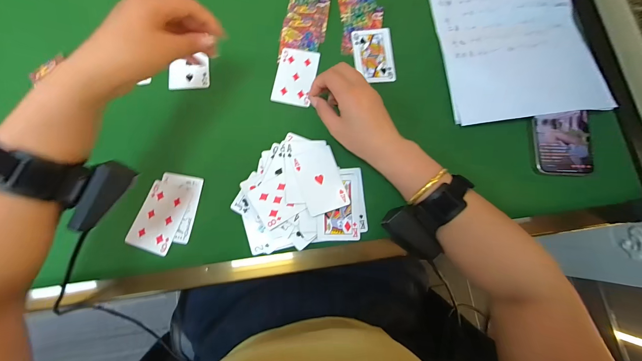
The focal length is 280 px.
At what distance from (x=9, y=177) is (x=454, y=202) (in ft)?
1.318

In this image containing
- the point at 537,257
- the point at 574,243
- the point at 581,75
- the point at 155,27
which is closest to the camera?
the point at 155,27

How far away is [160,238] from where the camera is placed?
14.35 inches

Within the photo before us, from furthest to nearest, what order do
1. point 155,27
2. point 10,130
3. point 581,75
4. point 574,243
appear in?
point 574,243
point 581,75
point 155,27
point 10,130

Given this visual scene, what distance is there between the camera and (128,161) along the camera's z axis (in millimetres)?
369

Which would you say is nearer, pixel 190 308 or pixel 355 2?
pixel 355 2

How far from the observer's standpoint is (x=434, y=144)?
1.371ft

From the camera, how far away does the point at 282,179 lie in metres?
0.369

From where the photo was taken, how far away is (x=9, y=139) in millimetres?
217

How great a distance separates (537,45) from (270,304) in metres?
0.553

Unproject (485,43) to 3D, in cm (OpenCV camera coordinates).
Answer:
(24.4, -20.3, 41.3)

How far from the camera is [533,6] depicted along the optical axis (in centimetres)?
44.0

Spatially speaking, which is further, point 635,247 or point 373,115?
point 635,247

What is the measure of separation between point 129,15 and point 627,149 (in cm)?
64.9

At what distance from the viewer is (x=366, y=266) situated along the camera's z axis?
0.467 metres

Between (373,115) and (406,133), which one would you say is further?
(406,133)

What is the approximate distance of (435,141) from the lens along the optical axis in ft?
1.366

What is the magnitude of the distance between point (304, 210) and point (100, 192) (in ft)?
0.701

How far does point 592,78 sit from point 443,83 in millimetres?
210

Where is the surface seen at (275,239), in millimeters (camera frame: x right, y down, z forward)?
(-58, 76, 358)

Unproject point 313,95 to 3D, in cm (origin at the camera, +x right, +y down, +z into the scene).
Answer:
(-0.9, -11.3, 36.8)

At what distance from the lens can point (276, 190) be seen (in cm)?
36.4

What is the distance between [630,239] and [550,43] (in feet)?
1.384
